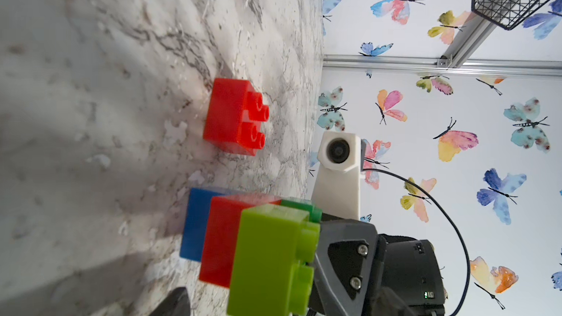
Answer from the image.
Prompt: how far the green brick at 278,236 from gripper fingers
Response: The green brick at 278,236 is 0.033 m away.

